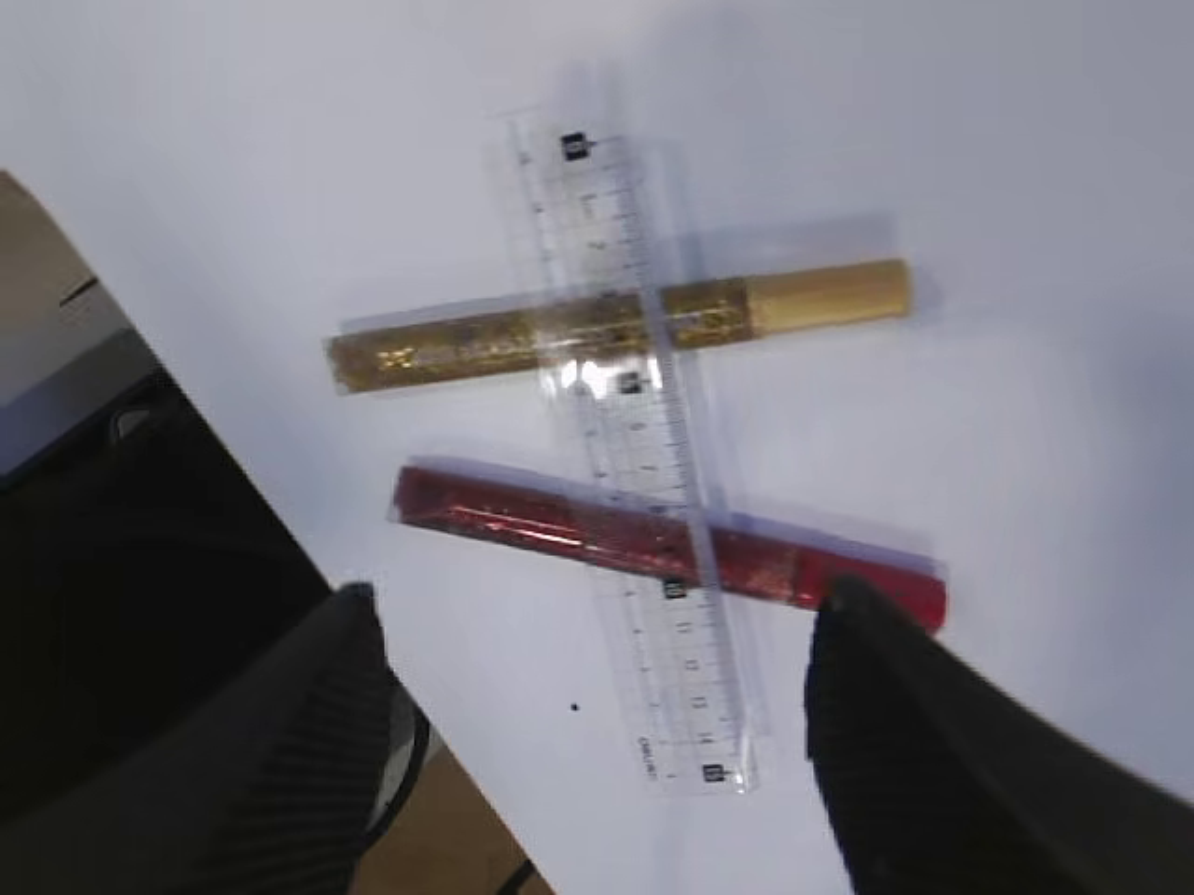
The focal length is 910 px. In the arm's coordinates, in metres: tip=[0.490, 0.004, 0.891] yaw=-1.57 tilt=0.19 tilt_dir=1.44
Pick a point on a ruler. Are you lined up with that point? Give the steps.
Ruler: at (633, 450)
Going straight down, the gripper lands at: (658, 381)
Gap right in the image ≈ -0.006 m
Gap up in the image ≈ -0.018 m
Image right, in the arm's axes = (cos(yaw), sin(yaw)) = (cos(-1.57), sin(-1.57)) = (0.001, -1.000)
Image up, in the arm's axes = (-sin(yaw), cos(yaw)) = (1.000, 0.001)
Move = gap right * image right + gap up * image up = -0.006 * (0.001, -1.000) + (-0.018) * (1.000, 0.001) = (-0.018, 0.006) m
Goal = tip + move = (0.490, 0.004) + (-0.018, 0.006) = (0.472, 0.010) m
Length of the move = sqrt((-0.018)^2 + 0.006^2) = 0.019 m
Lined up (within 0.02 m)? 0.019 < 0.02, so yes
